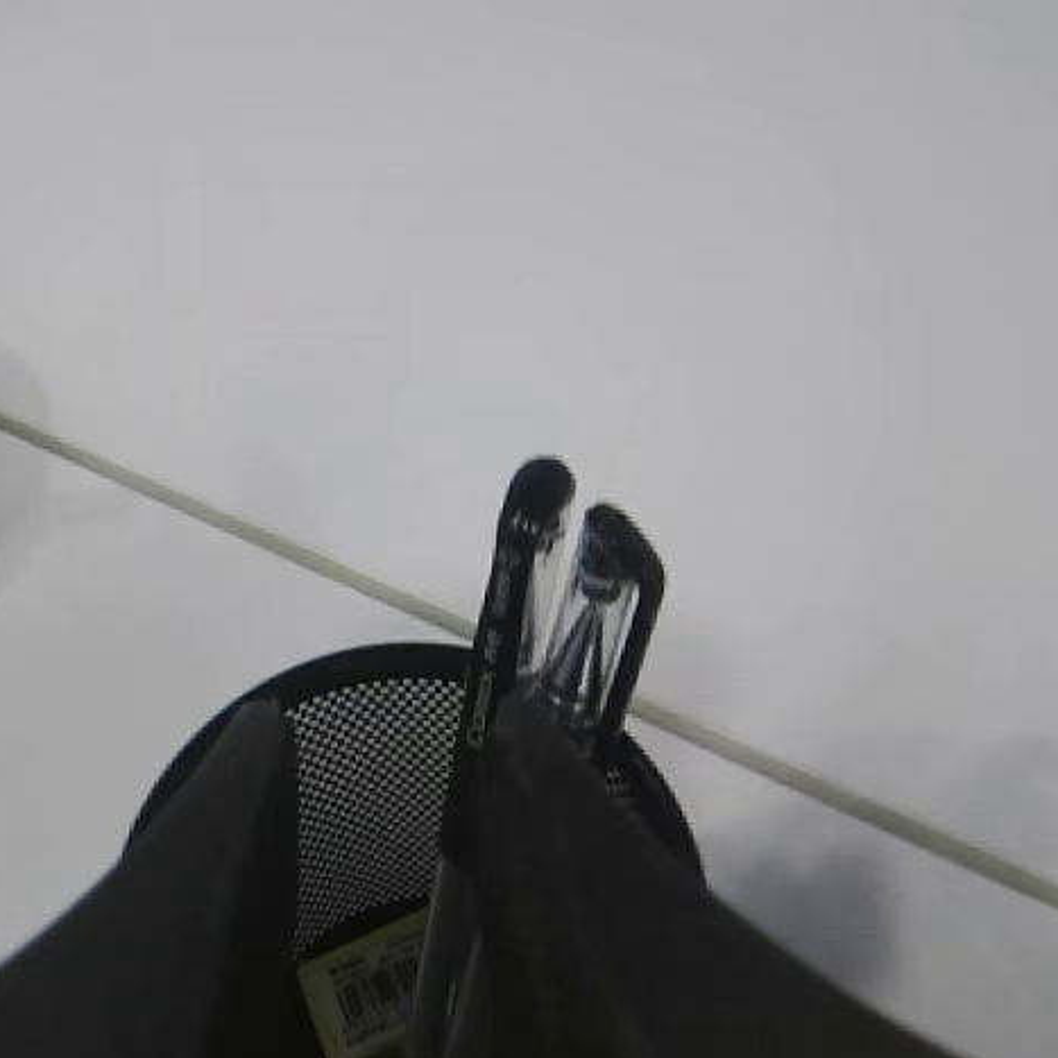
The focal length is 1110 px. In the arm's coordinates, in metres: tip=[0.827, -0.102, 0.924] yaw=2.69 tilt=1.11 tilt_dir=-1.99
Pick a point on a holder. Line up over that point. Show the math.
Holder: pixel (343, 662)
Spot straight below the gripper: (419, 1001)
Gap right in the picture ≈ -0.008 m
Gap up in the picture ≈ 0.036 m
Picture right, in the arm's axes = (cos(yaw), sin(yaw)) = (cos(2.69), sin(2.69)) = (-0.900, 0.436)
Picture up, in the arm's axes = (-sin(yaw), cos(yaw)) = (-0.436, -0.900)
Move = gap right · picture right + gap up · picture up = -0.008 · (-0.900, 0.436) + 0.036 · (-0.436, -0.900) = (-0.008, -0.036) m
Target = tip + move = (0.827, -0.102) + (-0.008, -0.036) = (0.819, -0.138) m
Distance to move = √((-0.008)² + (-0.036)²) = 0.037 m
Lined up to begin with (within 0.02 m)? 0.037 ≥ 0.02, so no
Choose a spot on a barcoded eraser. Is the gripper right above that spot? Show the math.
Barcoded eraser: pixel (374, 988)
Spot straight below the gripper: (419, 1001)
Gap right in the picture ≈ -0.008 m
Gap up in the picture ≈ 0.003 m
Picture right, in the arm's axes = (cos(yaw), sin(yaw)) = (cos(2.69), sin(2.69)) = (-0.900, 0.436)
Picture up, in the arm's axes = (-sin(yaw), cos(yaw)) = (-0.436, -0.900)
Move = gap right · picture right + gap up · picture up = -0.008 · (-0.900, 0.436) + 0.003 · (-0.436, -0.900) = (0.006, -0.006) m
Target = tip + move = (0.827, -0.102) + (0.006, -0.006) = (0.833, -0.108) m
Distance to move = √(0.006² + (-0.006)²) = 0.008 m
Lined up (within 0.02 m)? 0.008 < 0.02, so yes
